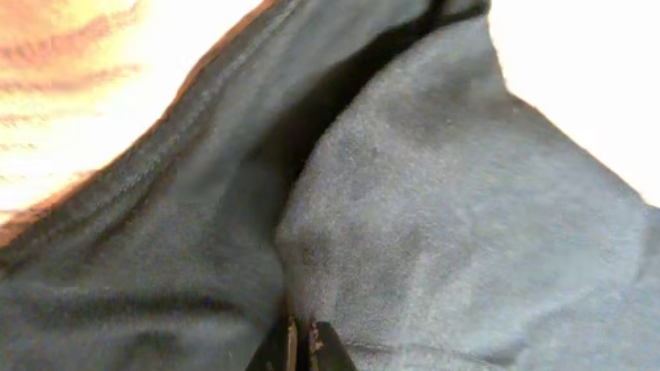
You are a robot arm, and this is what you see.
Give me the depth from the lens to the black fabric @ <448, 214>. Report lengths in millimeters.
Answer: 158
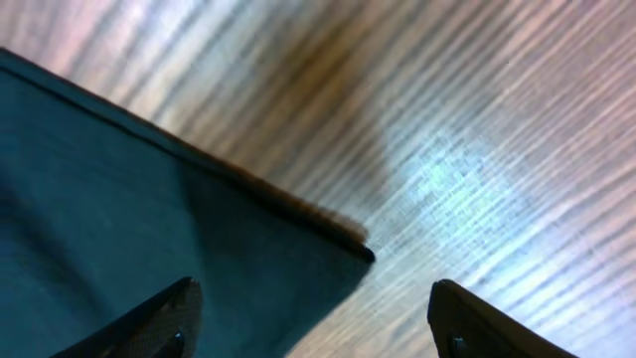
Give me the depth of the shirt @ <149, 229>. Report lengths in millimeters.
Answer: 123
